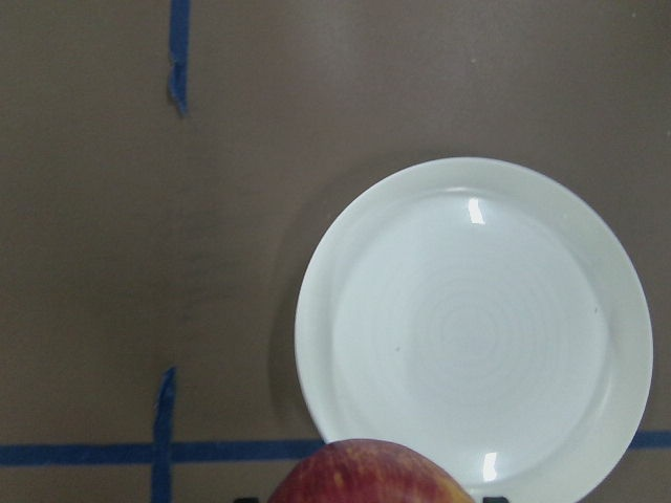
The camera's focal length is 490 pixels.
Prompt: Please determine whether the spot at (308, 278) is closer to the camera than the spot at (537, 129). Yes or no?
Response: yes

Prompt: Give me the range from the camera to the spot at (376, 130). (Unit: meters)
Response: 0.267

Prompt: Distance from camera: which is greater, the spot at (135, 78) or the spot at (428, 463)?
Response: spot at (135, 78)

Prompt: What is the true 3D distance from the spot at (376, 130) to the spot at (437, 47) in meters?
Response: 0.063

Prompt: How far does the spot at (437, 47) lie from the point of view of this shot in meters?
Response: 0.279

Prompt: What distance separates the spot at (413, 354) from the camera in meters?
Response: 0.250

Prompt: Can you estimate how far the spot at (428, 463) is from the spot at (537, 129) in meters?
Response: 0.209

